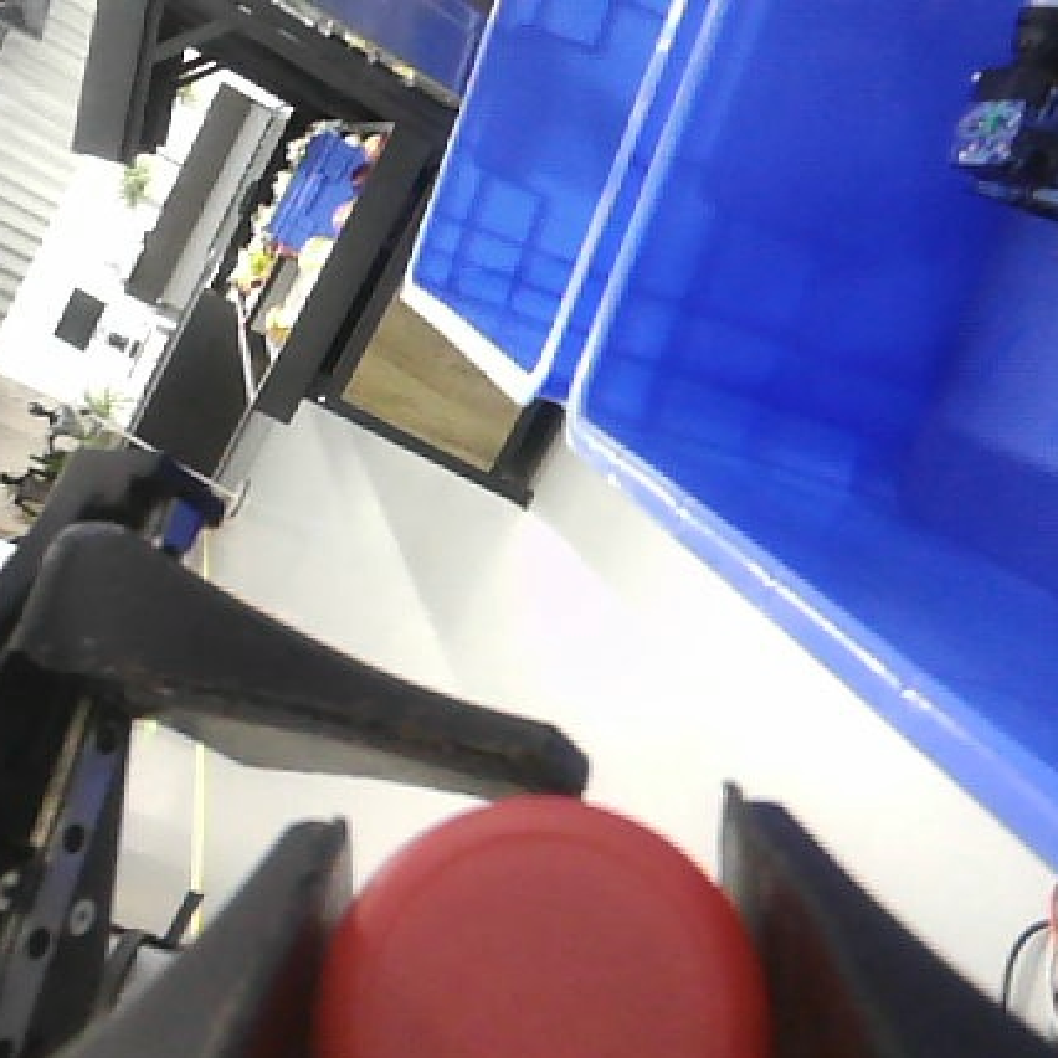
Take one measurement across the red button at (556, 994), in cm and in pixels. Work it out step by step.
Actual span ≈ 3.5 cm
Edge pixels: (321, 994), (763, 994)
Span in the image = 763 - 321 = 442 px
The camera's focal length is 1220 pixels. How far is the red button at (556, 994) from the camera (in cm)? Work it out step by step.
Distance = focal length · actual span / span in the image = 1220 · 3.5 / 442 = 9.7 cm
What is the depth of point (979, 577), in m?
0.451
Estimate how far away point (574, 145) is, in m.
0.941
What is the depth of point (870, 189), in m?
0.516
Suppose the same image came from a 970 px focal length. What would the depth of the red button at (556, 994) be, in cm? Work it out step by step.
Distance = focal length · actual span / span in the image = 970 · 3.5 / 442 = 7.7 cm
